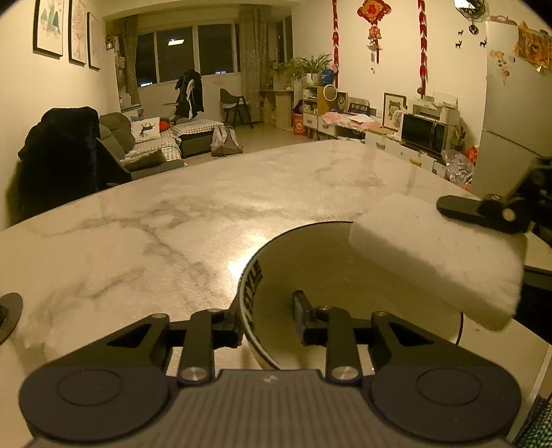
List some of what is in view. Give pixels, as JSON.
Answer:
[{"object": "bowl", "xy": [344, 276]}, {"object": "sponge", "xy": [438, 255]}]

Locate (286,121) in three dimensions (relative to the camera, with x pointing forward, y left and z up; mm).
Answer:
(4057, -267, 2066)

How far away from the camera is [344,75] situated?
9.392ft

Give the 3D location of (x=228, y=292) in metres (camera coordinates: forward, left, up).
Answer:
(0.225, 0.038, -0.045)

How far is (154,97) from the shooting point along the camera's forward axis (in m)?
3.49

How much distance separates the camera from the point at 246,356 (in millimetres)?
176

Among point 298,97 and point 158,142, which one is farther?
point 298,97

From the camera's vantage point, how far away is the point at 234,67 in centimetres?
396.5

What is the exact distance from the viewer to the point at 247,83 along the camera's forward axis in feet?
13.51

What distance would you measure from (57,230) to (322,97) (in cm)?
353.4

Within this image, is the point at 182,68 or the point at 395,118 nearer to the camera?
the point at 395,118

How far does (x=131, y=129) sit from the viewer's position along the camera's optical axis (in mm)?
2530

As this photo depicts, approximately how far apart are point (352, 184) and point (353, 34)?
3404mm

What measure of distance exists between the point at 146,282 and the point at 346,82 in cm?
362.0

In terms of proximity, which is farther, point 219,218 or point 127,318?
point 219,218

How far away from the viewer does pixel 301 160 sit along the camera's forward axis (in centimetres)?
49.3

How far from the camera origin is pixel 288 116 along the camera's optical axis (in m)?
4.01

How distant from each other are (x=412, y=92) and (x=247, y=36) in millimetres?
3336
